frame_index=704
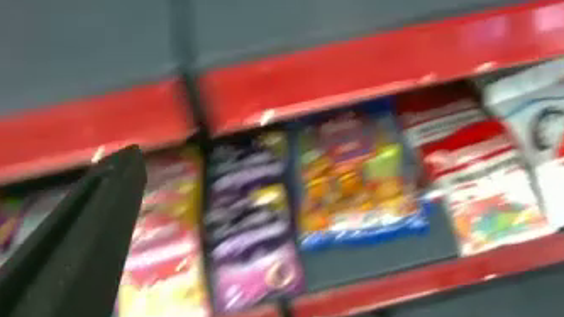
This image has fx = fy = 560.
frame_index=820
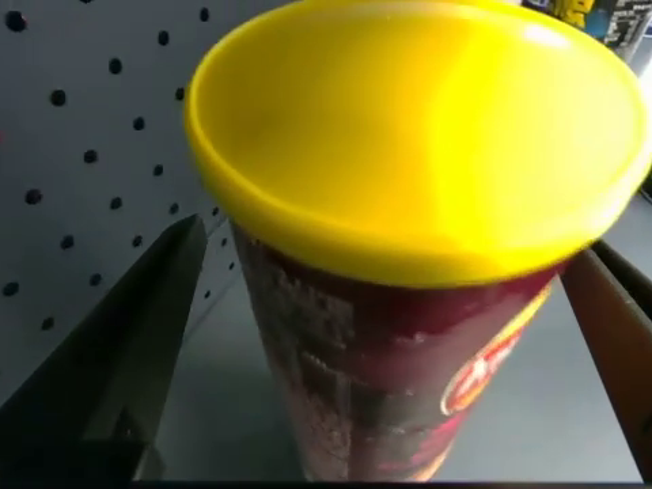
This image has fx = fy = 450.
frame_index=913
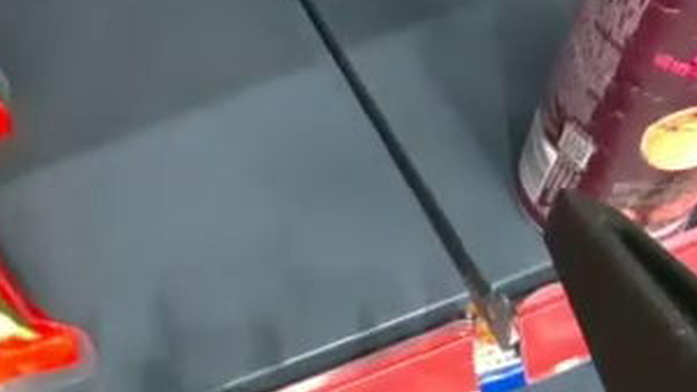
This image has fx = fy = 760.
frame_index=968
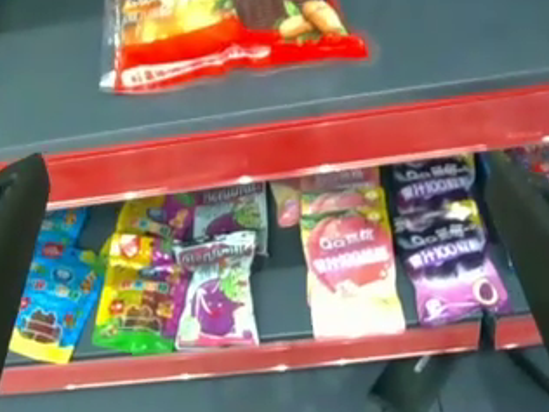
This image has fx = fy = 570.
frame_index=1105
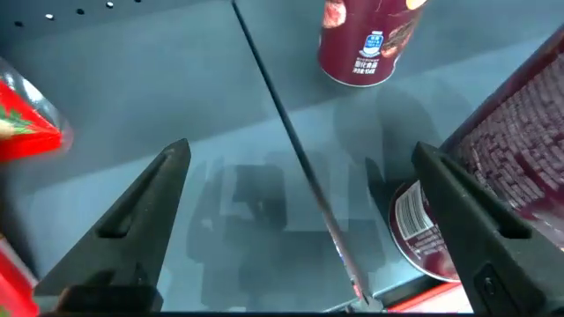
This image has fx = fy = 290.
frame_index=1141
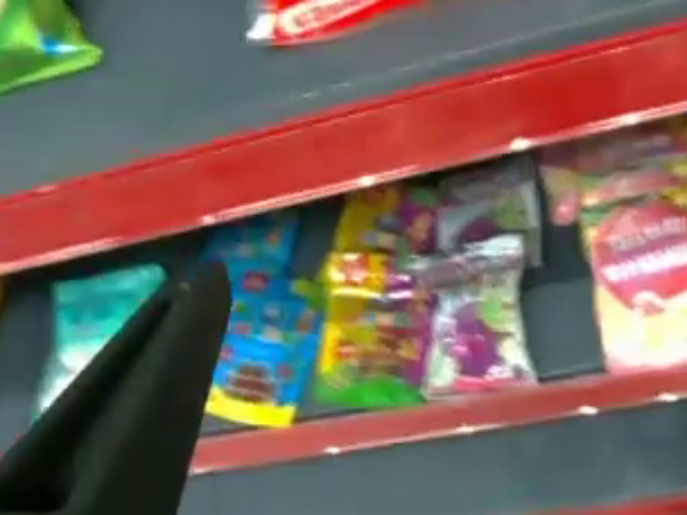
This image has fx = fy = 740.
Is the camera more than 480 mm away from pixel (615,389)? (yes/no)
yes

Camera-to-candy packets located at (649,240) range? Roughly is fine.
647 mm

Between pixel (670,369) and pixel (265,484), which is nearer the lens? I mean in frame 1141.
pixel (670,369)

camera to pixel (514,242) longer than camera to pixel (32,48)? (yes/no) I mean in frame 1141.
yes

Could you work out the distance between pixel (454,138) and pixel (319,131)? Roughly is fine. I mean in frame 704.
188 mm

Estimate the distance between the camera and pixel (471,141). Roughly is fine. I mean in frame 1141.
343 mm

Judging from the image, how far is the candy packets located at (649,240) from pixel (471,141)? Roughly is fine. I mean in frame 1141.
378 mm

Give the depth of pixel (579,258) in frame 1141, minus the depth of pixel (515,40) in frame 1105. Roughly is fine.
440 mm

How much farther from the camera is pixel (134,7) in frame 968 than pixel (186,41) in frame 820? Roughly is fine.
182 mm

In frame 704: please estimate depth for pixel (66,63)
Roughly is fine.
394 mm

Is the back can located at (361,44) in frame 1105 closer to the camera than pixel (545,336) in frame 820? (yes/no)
yes

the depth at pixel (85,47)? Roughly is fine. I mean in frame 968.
431 mm

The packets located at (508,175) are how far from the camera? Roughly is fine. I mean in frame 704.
707 mm

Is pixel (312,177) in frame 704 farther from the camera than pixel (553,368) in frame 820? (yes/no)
yes

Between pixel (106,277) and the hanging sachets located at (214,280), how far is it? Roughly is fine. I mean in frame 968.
152 mm

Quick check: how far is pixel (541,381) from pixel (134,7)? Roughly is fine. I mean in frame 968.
978 mm

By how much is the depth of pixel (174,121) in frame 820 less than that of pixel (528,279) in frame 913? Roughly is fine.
97 mm

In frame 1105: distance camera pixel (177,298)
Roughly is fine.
163 mm

